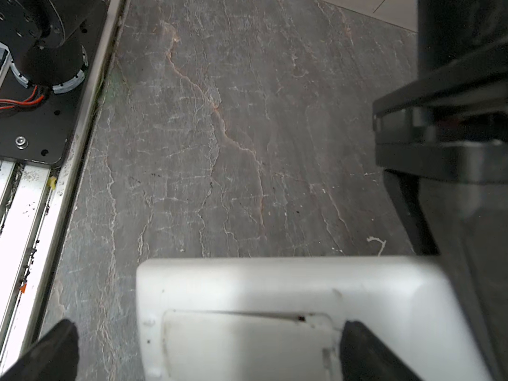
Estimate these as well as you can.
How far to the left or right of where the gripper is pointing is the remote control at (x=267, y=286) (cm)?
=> 2.1 centimeters right.
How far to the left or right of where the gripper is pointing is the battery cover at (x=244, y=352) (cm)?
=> 1.2 centimeters right.
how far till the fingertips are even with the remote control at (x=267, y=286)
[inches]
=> 0.6 inches.
